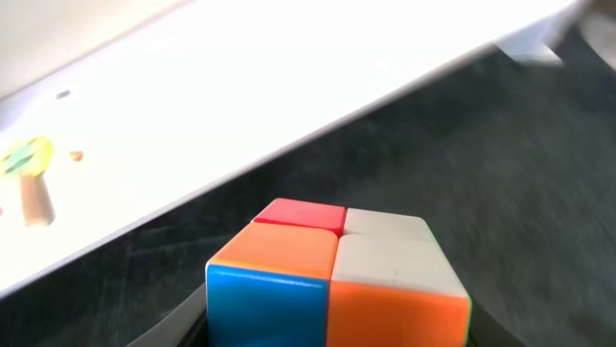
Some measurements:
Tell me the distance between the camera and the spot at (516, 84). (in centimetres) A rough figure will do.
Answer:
Around 31 centimeters.
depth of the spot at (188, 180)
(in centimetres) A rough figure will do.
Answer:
Around 25 centimeters.
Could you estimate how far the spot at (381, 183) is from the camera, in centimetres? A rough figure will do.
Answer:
Around 31 centimeters.
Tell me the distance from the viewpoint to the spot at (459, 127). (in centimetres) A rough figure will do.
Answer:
Around 31 centimeters.
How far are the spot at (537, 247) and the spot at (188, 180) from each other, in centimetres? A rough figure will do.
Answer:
Around 29 centimeters.
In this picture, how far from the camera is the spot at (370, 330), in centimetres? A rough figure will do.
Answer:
Around 6 centimeters.
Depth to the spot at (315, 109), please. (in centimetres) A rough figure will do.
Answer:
Around 25 centimeters.
